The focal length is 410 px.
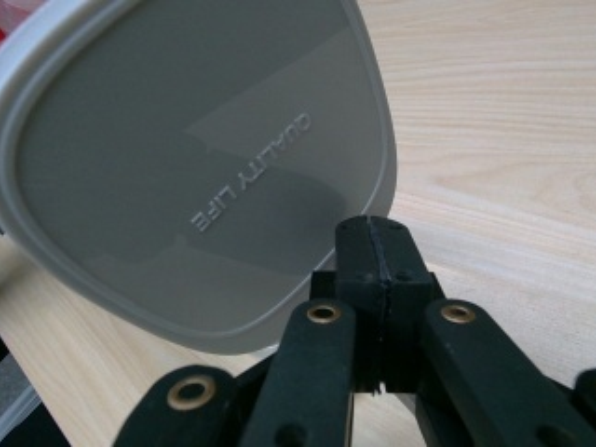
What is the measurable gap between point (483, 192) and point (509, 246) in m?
0.041

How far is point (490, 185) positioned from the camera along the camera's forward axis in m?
0.228

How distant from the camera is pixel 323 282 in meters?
0.093

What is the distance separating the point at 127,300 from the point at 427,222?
0.602 ft

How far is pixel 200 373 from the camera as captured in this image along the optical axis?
2.43 inches

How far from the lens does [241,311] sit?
11.4cm

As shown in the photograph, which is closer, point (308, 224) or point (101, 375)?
point (308, 224)

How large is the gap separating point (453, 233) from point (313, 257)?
122mm

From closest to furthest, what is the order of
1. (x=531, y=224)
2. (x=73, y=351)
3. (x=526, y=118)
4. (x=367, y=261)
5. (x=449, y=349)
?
(x=449, y=349) < (x=367, y=261) < (x=531, y=224) < (x=526, y=118) < (x=73, y=351)

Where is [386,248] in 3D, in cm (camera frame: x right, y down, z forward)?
(2.0, 0.6, 9.0)

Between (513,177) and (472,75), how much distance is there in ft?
0.376

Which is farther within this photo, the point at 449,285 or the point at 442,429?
the point at 449,285

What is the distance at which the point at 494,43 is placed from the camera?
0.311 meters

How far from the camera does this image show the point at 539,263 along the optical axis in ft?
0.612

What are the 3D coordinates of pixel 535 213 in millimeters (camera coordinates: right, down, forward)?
(126, -5, 203)

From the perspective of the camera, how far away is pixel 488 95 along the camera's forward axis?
276 millimetres

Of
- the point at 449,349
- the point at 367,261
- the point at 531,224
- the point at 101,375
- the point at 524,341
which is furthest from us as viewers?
the point at 101,375

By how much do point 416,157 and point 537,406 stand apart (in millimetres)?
238

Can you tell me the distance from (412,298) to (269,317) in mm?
59

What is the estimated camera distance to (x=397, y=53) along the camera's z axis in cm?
36.6

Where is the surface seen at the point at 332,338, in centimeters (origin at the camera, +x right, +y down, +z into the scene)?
(0.6, 1.8, 6.5)

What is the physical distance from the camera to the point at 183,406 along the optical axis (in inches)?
2.19

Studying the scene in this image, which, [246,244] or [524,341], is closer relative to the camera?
[246,244]
